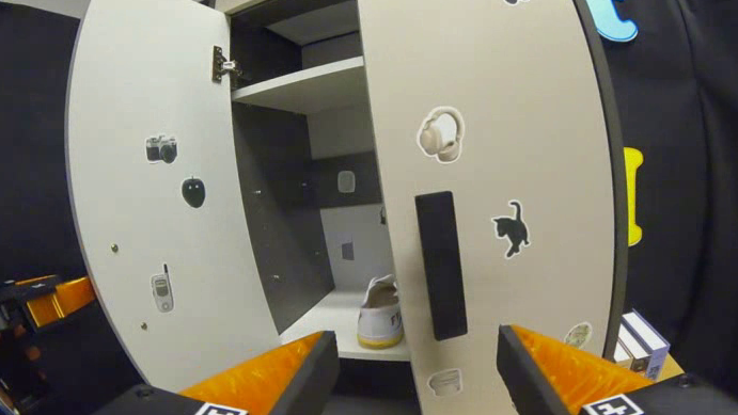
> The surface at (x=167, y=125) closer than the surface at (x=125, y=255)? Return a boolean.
False
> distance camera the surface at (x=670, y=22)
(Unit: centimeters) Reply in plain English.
I'd estimate 60.5 cm.
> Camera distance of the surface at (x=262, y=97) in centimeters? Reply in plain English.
About 49.2 cm.
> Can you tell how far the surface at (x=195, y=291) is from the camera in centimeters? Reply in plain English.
Its depth is about 37.0 cm.
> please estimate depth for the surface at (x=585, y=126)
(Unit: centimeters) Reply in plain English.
That's 30.2 cm.
